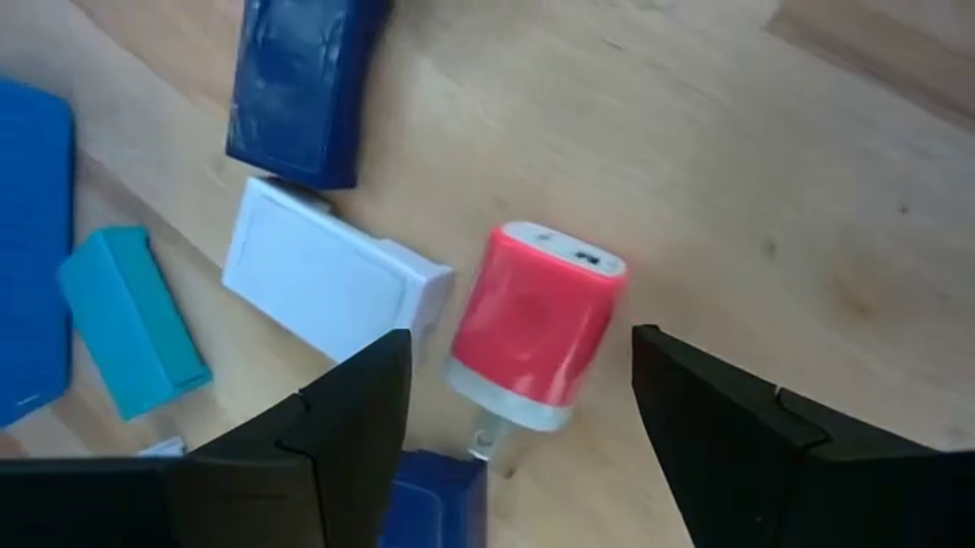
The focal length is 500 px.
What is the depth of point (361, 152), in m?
0.138
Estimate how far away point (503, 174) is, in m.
0.122
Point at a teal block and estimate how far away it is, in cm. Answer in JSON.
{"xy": [130, 326], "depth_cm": 16.9}
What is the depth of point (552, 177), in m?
0.118
